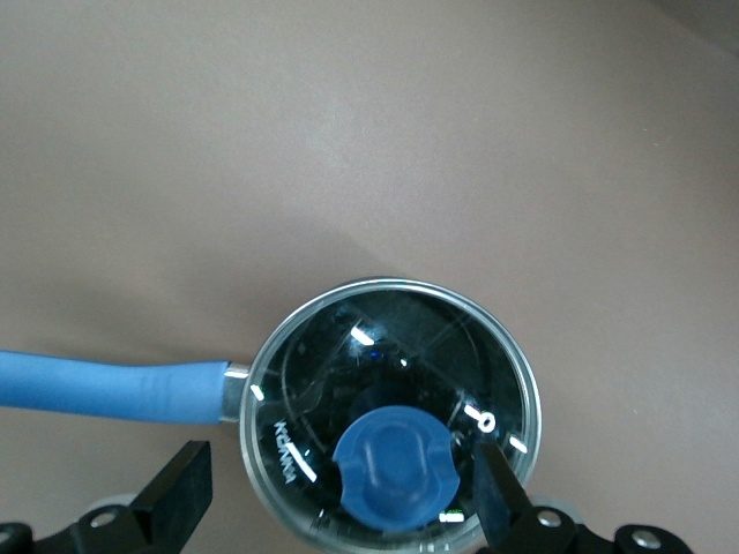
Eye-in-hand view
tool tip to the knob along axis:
1.7 inches
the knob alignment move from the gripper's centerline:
Right: 0.7 inches and down: 1.1 inches
